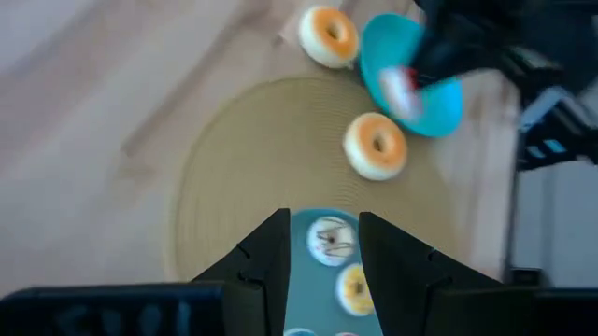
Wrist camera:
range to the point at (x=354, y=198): 34.8 cm
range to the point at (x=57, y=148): 23.2 cm
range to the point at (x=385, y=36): 45.1 cm
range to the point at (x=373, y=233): 8.8 cm
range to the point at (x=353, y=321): 29.7 cm
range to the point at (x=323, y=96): 37.1 cm
